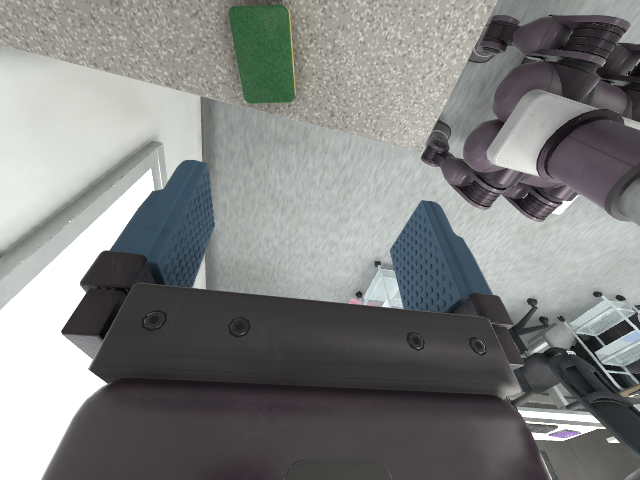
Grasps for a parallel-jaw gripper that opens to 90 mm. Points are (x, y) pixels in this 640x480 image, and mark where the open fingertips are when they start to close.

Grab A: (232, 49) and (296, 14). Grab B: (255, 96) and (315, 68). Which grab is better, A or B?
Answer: A

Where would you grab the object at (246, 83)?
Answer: [[231, 58], [302, 54]]

